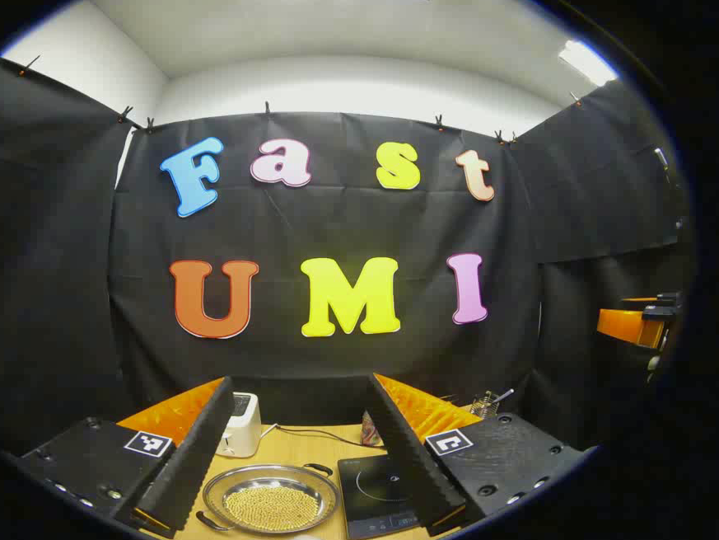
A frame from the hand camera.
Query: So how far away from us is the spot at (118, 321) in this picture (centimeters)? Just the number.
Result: 63.7
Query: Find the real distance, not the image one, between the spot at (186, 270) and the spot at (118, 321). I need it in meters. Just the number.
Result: 0.378
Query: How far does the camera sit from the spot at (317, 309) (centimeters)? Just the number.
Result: 82.0
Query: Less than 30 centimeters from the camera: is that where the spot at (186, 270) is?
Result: No
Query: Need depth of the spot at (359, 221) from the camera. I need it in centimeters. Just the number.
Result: 87.1
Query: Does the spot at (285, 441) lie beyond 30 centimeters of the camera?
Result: Yes
